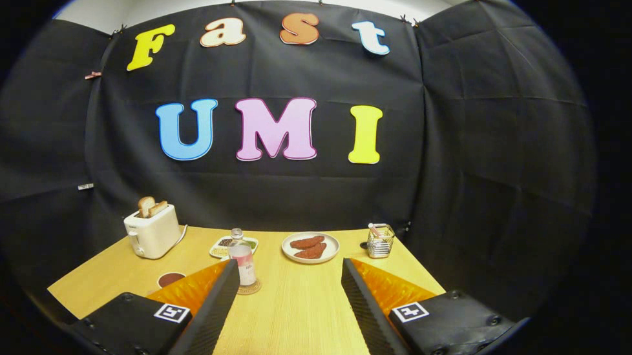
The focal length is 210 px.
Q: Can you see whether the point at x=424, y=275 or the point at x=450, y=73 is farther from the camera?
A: The point at x=450, y=73.
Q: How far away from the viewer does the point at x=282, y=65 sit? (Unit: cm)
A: 81.9 cm.
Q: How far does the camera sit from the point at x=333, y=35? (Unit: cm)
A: 82.4 cm.
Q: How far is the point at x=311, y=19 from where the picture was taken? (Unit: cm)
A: 79.0 cm.
